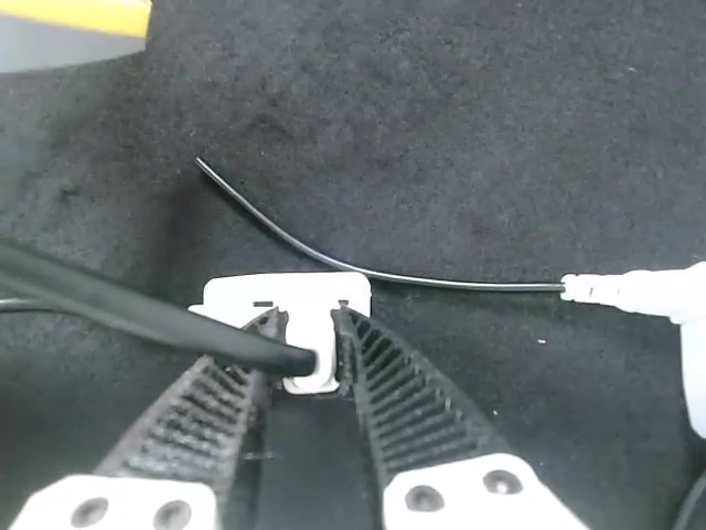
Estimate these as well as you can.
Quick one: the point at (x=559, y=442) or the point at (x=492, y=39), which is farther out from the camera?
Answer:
Looks like the point at (x=492, y=39).
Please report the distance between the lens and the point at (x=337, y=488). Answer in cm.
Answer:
It's about 15.3 cm away.
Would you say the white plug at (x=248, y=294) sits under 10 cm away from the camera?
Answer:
no
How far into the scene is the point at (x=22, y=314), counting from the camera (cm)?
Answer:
It's 16.9 cm away.
